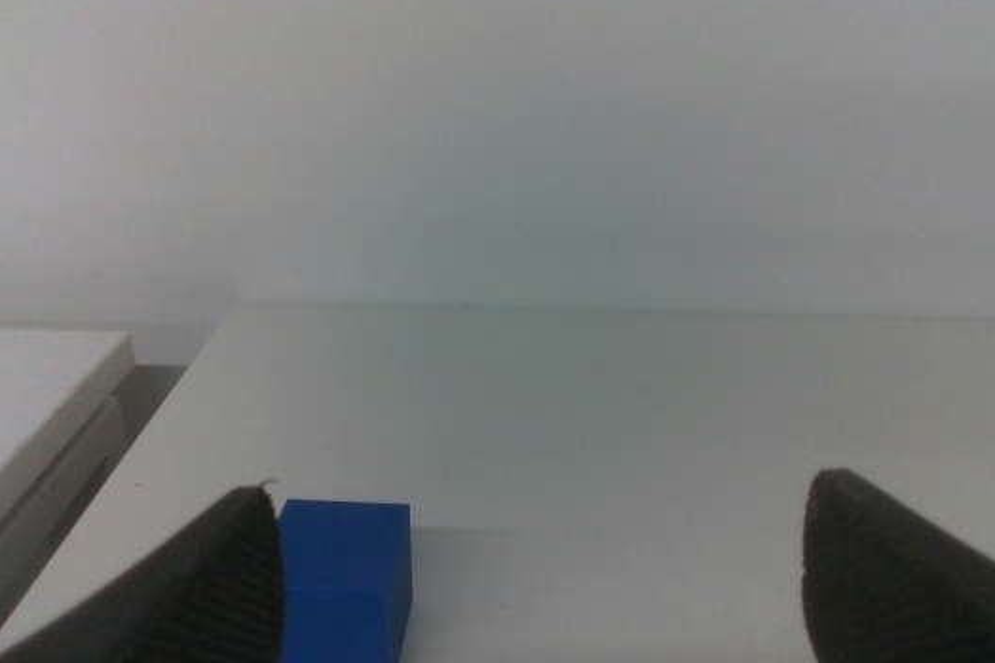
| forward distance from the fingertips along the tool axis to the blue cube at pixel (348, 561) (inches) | 6.4 |
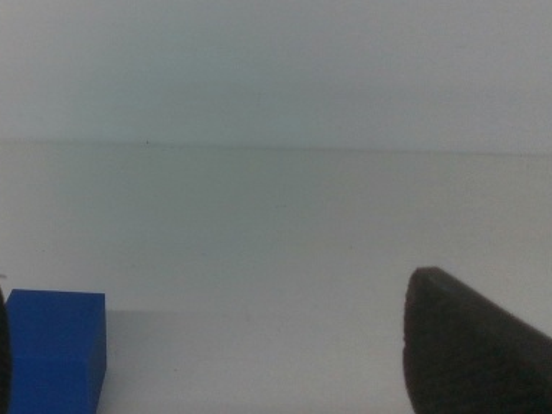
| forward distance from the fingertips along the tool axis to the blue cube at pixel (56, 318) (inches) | 7.0 |
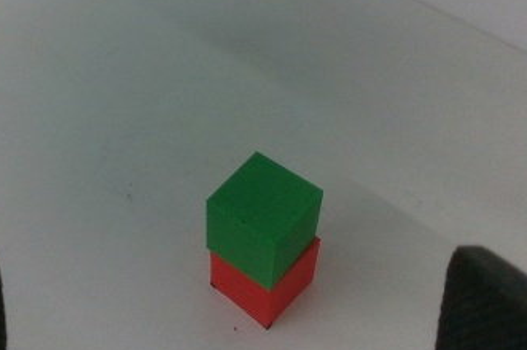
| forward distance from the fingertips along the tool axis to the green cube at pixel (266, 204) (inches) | 10.6 |
